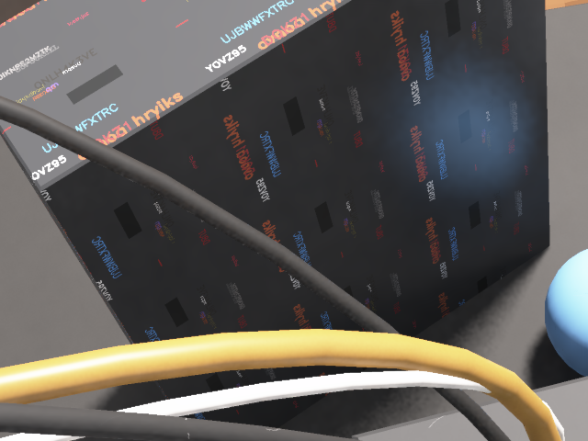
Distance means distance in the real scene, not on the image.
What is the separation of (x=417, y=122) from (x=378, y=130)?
0.051 ft

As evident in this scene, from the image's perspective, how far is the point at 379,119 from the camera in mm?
404

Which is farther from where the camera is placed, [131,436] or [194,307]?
[194,307]

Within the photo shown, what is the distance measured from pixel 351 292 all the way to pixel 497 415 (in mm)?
81

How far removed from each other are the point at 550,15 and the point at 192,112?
0.29m

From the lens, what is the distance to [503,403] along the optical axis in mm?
344

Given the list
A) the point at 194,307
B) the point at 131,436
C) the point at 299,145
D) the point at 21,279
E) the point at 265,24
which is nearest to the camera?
the point at 131,436

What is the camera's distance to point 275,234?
417mm

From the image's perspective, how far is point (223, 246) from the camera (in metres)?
0.41

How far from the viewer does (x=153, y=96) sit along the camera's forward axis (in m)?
0.35

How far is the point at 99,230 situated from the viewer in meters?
0.37

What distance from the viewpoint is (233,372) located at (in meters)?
0.46

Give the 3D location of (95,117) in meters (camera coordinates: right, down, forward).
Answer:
(-0.052, -0.027, 0.350)

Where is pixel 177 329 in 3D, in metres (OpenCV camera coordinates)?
(-0.037, 0.034, 0.424)

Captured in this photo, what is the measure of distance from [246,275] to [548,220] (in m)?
0.15

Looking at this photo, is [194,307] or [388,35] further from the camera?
[194,307]

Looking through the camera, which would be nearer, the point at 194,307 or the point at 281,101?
the point at 281,101

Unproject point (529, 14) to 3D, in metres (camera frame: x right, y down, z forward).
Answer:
(0.072, -0.063, 0.409)

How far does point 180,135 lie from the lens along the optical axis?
35.7cm

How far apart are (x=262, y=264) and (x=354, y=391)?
11.1 centimetres

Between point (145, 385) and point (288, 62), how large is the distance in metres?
0.21

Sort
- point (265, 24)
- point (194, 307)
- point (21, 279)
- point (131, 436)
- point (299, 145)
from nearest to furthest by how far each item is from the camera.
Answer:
point (131, 436)
point (265, 24)
point (299, 145)
point (194, 307)
point (21, 279)

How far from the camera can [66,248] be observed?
1.886 ft
